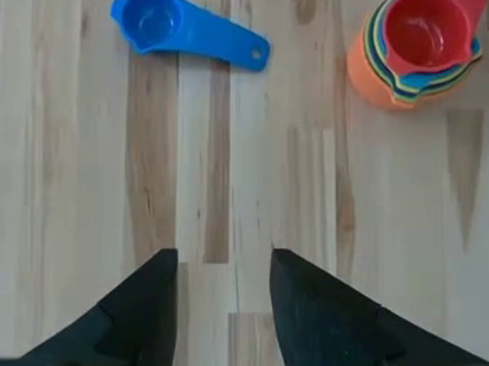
Query: How deep is the red measuring cup relative to the fingertips, in the gripper's pointing direction? Reply in plain English.
Result: Moving straight along its axis, the tool tip reaches the level of the red measuring cup after 25.6 centimeters.
Query: left or right for the red measuring cup
Reply in plain English.
Result: In this image, the red measuring cup sits on the gripper's right.
Query: How far should the fingers shift up or down, in the wrist frame, to be in line with the red measuring cup? Reply in plain English.
Result: The up/down move of the end effector in its own frame that lines it up with the red measuring cup is 6.7 centimeters up.
